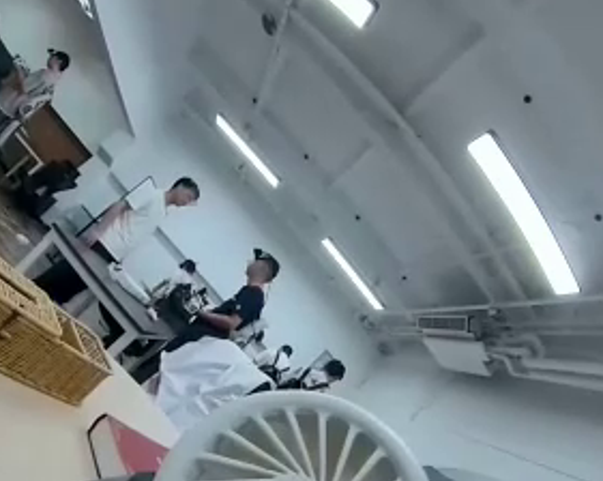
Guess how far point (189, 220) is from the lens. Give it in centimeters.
500.7 cm.
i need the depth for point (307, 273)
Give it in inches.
213.5 in.
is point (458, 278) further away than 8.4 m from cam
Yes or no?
No.
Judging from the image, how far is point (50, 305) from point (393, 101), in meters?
3.444 m.
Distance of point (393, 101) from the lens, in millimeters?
3236 mm.
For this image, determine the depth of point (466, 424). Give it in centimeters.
291.5 cm.
